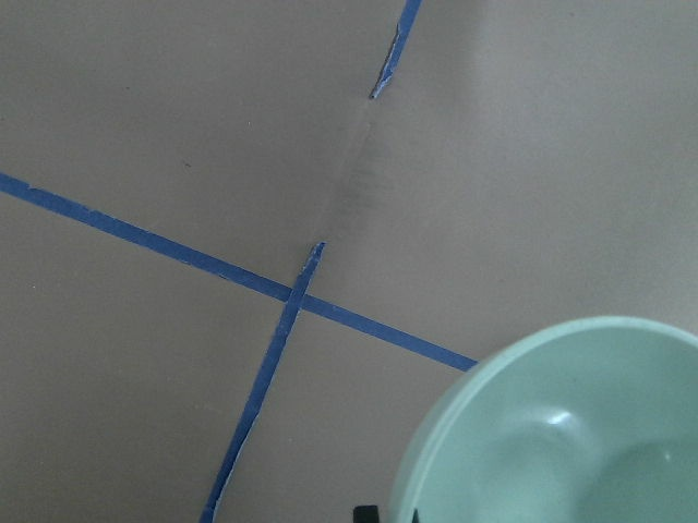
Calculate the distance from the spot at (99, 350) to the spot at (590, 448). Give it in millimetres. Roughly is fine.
The distance is about 263mm.

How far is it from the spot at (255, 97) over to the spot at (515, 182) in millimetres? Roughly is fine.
The distance is about 196mm.

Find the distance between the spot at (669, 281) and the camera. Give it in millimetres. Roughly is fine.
It's roughly 404mm from the lens.

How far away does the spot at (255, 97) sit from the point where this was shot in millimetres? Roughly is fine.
332mm from the camera.

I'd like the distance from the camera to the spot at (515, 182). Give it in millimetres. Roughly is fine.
Depth: 376mm.

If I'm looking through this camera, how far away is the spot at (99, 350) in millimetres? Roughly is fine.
Close to 299mm.

